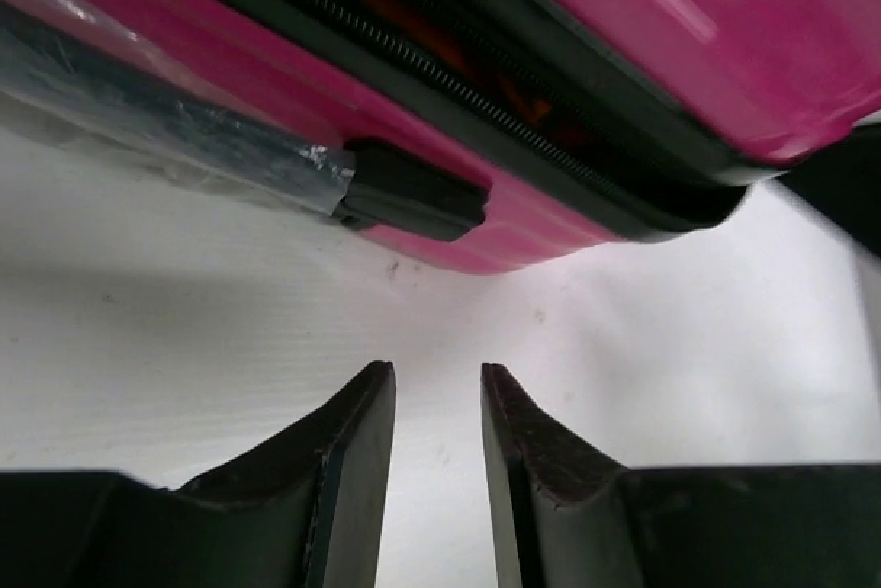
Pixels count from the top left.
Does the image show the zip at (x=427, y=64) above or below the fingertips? Above.
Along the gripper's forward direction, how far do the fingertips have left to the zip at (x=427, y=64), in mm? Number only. 38
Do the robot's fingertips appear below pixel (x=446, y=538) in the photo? No.
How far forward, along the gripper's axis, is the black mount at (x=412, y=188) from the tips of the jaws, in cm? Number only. 4.5
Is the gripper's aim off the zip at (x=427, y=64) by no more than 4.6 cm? No.
